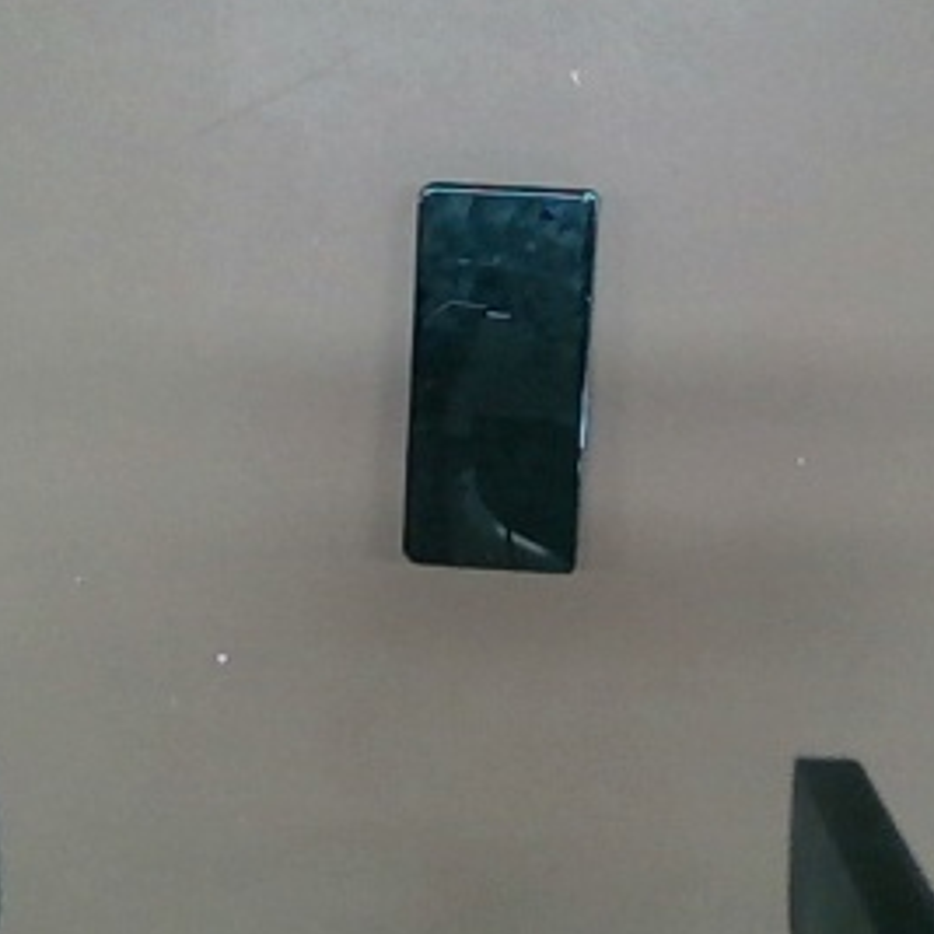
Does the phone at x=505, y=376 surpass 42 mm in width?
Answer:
yep
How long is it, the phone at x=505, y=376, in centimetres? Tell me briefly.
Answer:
The longest side of the phone at x=505, y=376 is approximately 15.7 cm.
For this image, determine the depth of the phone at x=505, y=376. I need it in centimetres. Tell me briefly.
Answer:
The range from the camera to the phone at x=505, y=376 is 54.6 cm.
